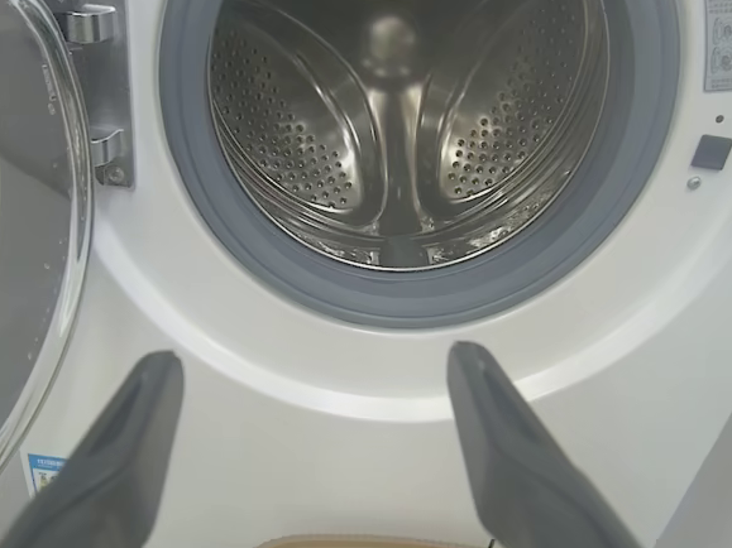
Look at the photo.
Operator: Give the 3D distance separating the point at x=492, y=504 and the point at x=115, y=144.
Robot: 15.1 inches
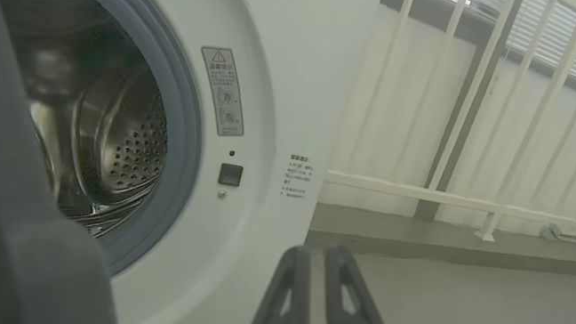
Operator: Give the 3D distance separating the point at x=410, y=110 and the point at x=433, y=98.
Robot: 3.8 inches
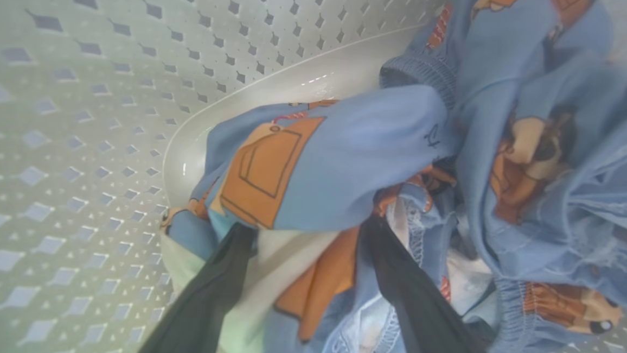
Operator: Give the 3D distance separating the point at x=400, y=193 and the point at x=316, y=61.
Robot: 3.5 inches
